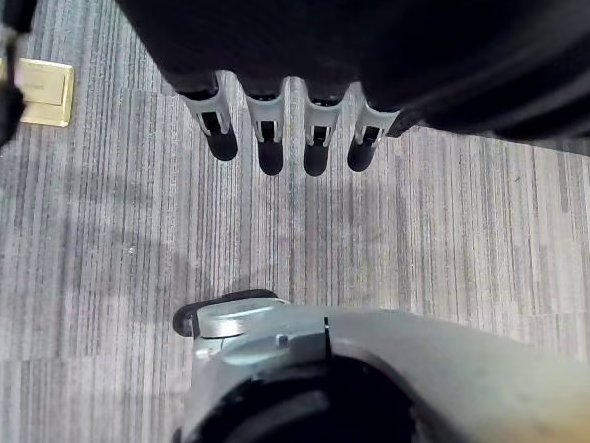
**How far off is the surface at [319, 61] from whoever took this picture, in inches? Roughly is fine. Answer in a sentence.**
Along the camera's viewing axis, the surface at [319, 61] is 3 inches out.

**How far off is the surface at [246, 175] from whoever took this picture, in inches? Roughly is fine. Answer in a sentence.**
Along the camera's viewing axis, the surface at [246, 175] is 24 inches out.

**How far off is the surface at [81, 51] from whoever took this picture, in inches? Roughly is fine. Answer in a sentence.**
Along the camera's viewing axis, the surface at [81, 51] is 22 inches out.

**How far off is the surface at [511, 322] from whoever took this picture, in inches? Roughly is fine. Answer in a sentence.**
Along the camera's viewing axis, the surface at [511, 322] is 28 inches out.

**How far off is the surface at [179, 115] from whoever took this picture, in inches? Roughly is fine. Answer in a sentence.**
Along the camera's viewing axis, the surface at [179, 115] is 23 inches out.

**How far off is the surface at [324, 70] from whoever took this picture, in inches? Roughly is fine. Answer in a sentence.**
Along the camera's viewing axis, the surface at [324, 70] is 3 inches out.

